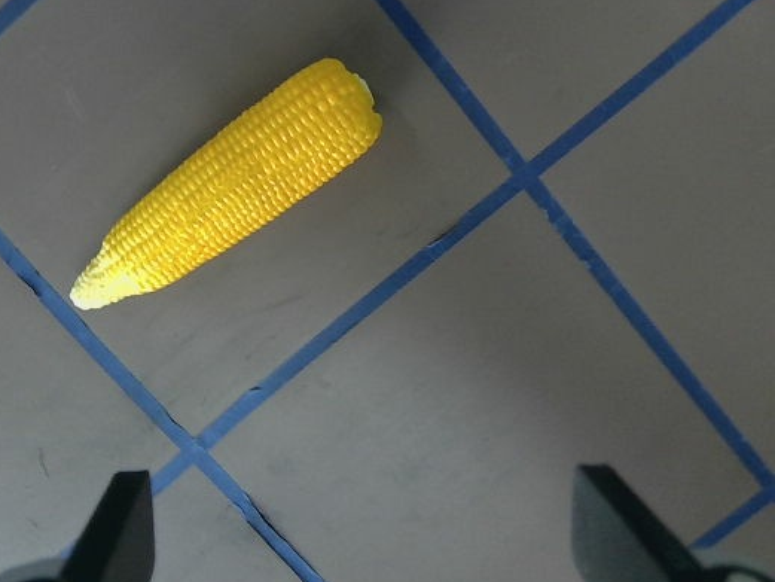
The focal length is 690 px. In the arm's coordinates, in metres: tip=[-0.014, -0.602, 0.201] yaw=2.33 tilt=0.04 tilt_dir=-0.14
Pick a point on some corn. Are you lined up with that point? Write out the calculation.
Corn: at (314, 125)
Where the gripper would land: (338, 287)
Gap right in the picture ≈ -0.011 m
Gap up in the picture ≈ 0.087 m
Picture right, in the arm's axes = (cos(yaw), sin(yaw)) = (cos(2.33), sin(2.33)) = (-0.688, 0.725)
Picture up, in the arm's axes = (-sin(yaw), cos(yaw)) = (-0.725, -0.688)
Move = gap right × picture right + gap up × picture up = -0.011 × (-0.688, 0.725) + 0.087 × (-0.725, -0.688) = (-0.056, -0.068) m
Goal = tip + move = (-0.014, -0.602) + (-0.056, -0.068) = (-0.070, -0.670) m
Length of the move = √((-0.056)² + (-0.068)²) = 0.088 m
Lined up (within 0.02 m)? 0.088 ≥ 0.02, so no
